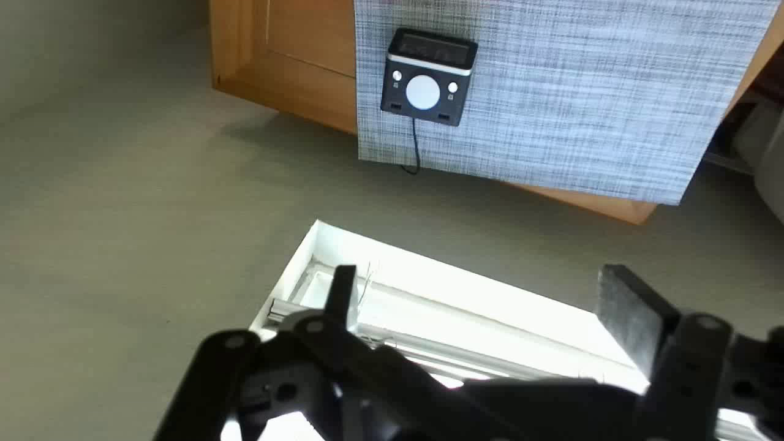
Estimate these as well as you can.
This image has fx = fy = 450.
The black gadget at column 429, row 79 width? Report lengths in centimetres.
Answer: ~9.6 cm
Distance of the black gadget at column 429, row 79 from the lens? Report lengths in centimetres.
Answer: ~51.0 cm
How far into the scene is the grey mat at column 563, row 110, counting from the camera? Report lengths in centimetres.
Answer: ~56.2 cm
